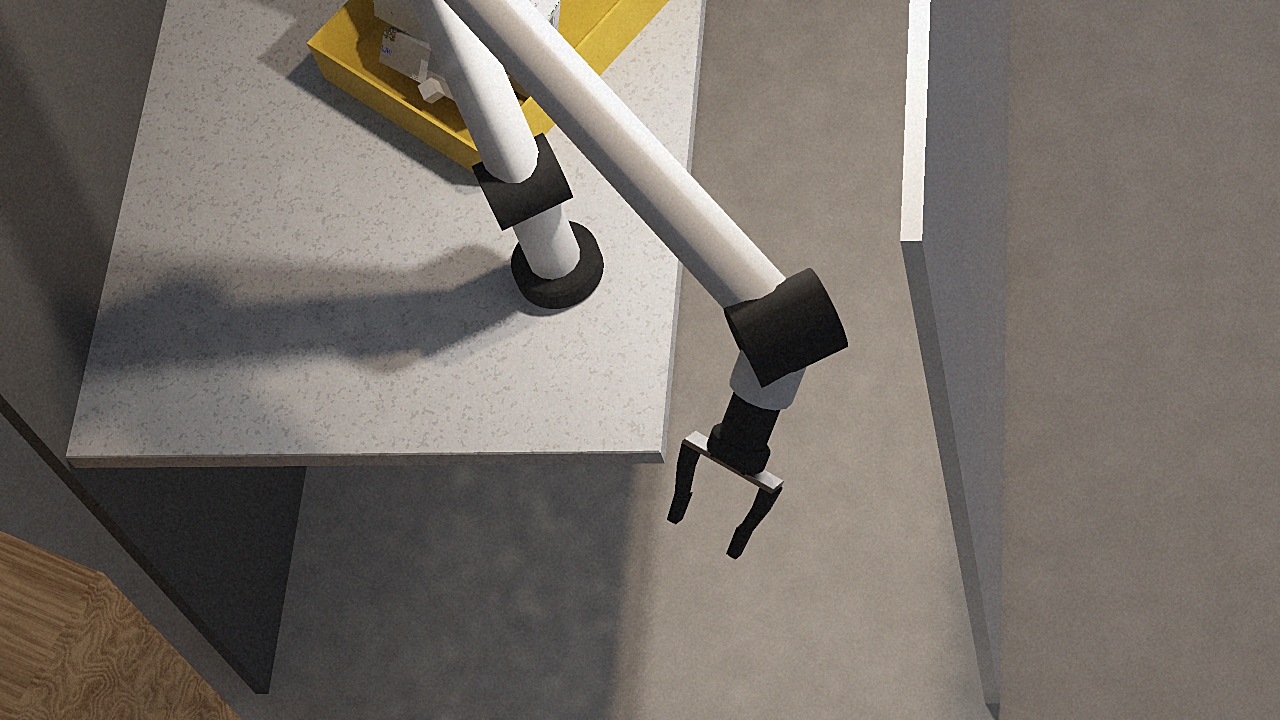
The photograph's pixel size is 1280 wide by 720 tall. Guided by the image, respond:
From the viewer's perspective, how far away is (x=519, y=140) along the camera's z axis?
2567mm

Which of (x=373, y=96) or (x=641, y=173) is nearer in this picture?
(x=641, y=173)

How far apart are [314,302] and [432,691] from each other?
2.544 ft

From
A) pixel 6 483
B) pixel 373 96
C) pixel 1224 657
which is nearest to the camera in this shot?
pixel 373 96

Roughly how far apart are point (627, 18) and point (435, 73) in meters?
0.24

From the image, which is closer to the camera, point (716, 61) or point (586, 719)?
point (586, 719)

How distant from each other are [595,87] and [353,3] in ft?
2.68

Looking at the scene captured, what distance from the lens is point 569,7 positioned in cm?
299.1

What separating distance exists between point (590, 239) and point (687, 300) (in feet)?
2.85

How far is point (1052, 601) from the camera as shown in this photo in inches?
129.40

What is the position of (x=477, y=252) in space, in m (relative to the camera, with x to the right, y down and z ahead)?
(-0.193, -0.128, 2.842)

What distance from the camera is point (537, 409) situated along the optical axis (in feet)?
8.93

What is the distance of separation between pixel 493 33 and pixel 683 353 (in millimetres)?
1358

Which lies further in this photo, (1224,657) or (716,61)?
(716,61)

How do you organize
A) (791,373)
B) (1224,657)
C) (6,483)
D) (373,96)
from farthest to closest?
(6,483), (1224,657), (373,96), (791,373)

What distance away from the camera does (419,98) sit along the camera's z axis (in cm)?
296.7

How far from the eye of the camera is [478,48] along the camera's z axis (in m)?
2.47

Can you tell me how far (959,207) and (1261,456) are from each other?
2.934 feet

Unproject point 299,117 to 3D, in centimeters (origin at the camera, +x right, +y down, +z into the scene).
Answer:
(-42.7, -30.4, 299.2)

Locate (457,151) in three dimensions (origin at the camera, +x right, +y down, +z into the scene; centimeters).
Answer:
(-22.0, -25.1, 287.5)

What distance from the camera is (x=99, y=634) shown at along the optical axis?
78.77 inches

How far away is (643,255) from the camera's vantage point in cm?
279.5

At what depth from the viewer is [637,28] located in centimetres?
294.6
